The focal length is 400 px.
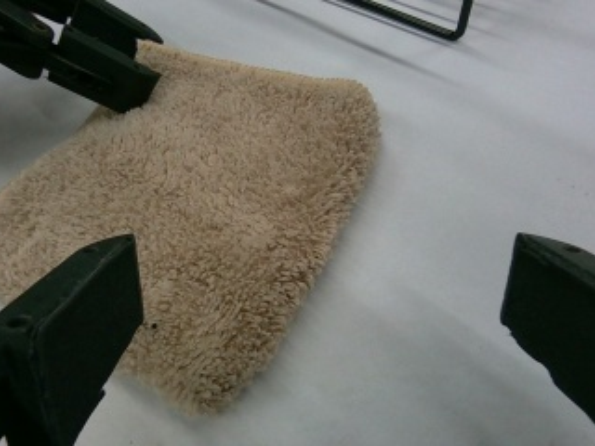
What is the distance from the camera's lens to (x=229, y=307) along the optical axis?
12.7cm

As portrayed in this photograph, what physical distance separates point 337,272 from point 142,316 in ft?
0.233

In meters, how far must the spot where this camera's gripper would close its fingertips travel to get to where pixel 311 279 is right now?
0.022

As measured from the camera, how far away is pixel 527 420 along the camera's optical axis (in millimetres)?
112

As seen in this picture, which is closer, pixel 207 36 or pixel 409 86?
pixel 409 86

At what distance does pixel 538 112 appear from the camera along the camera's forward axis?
0.169 metres

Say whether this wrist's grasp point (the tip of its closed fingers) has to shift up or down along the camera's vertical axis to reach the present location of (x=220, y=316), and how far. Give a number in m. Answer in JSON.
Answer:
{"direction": "down", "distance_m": 0.021}

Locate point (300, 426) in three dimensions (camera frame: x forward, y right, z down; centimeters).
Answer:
(11.7, 0.1, 5.9)

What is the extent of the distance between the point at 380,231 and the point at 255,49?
0.419 feet

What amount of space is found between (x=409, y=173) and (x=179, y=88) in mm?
106

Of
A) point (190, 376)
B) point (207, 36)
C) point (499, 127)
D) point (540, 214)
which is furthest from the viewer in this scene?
point (207, 36)

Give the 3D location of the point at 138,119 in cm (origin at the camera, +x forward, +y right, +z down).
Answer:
(17.2, -6.9, -4.5)

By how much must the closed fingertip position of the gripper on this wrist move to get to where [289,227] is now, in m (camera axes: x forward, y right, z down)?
(0.025, -0.008, -0.007)

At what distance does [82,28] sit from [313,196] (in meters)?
0.146

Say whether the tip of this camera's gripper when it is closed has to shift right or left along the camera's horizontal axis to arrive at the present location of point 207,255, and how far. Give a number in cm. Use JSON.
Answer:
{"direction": "left", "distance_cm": 3.5}

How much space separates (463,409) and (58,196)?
0.526 ft

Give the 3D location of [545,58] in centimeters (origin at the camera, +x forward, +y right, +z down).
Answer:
(18.5, 11.2, -7.4)

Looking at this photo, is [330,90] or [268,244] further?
[330,90]

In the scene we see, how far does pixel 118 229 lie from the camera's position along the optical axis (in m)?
0.141

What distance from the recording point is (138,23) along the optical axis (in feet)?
0.647

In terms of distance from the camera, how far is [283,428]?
4.62 inches

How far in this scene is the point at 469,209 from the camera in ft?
0.489

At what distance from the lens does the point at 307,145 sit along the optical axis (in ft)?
0.497

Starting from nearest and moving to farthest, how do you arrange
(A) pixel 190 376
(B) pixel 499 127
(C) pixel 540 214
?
1. (A) pixel 190 376
2. (C) pixel 540 214
3. (B) pixel 499 127

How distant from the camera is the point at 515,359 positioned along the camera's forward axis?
0.121 metres

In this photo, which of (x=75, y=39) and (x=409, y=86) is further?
(x=409, y=86)

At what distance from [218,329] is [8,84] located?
20.9 cm
